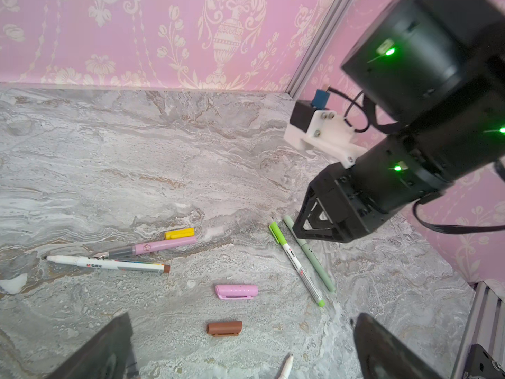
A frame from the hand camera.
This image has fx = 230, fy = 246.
| lateral and vertical fingertip move to the brown cap at (x=225, y=329) | 0.7 in left, 6.7 in down. |
| gripper tip distance to the pink pen at (x=140, y=248) | 9.3 in. |
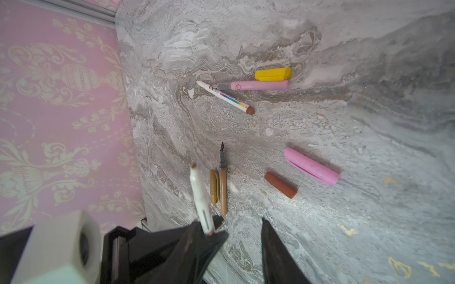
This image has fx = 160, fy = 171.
| lateral and vertical fingertip move to the yellow cap at (x=280, y=74) | 2.4 in right, 2.6 in up. |
| gripper tip distance to the pink pen at (x=255, y=85) | 6.3 in. |
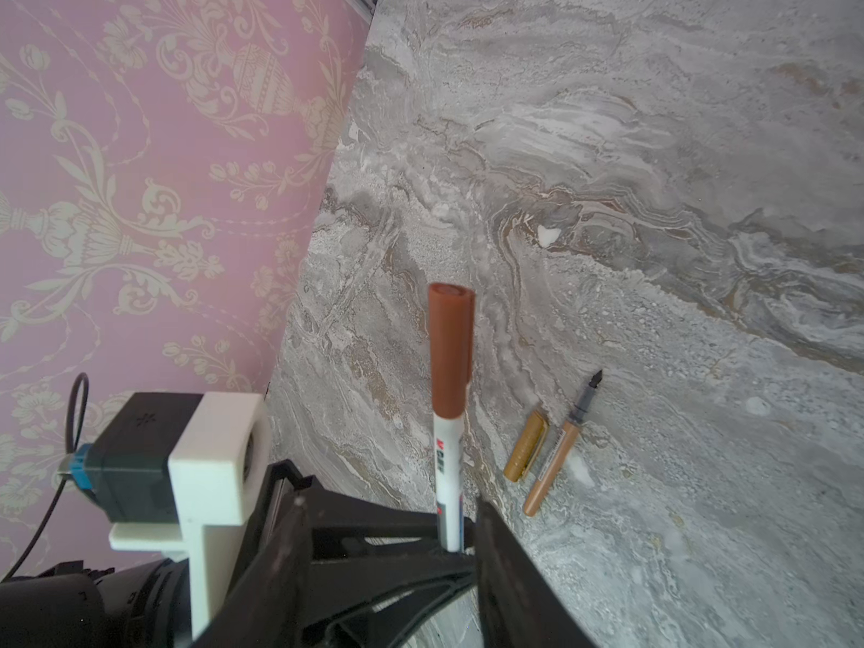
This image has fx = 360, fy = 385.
| lateral and vertical fingertip move to the brown pen cap at (x=452, y=300) | 0.7 in right, 1.9 in up. |
| gripper tip distance to the tan pen at (x=574, y=422) | 9.2 in. |
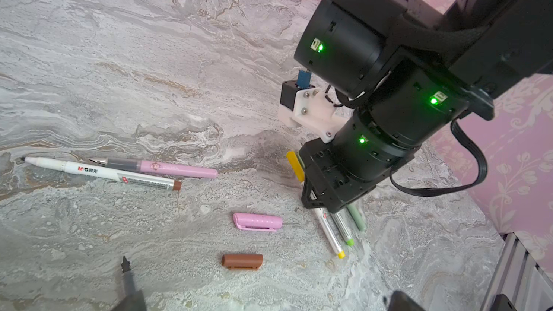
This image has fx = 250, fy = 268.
| gripper tip distance to the brown cap at (x=233, y=260) | 6.5 in. |
